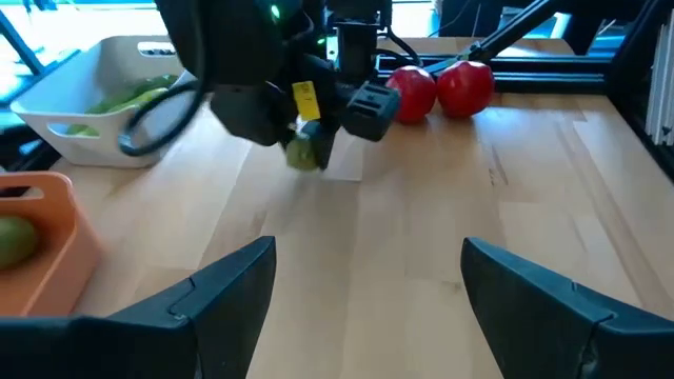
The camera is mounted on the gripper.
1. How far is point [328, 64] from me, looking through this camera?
10.9 inches.
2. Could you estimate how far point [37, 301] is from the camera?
9.5 inches.
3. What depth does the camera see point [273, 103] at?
9.6 inches.
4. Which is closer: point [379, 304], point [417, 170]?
Point [379, 304].
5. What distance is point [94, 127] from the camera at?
13.9 inches.
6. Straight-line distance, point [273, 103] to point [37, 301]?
8.7 inches.
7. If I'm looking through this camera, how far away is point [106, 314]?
11.1 inches.
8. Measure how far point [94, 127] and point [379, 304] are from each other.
13.3 inches.
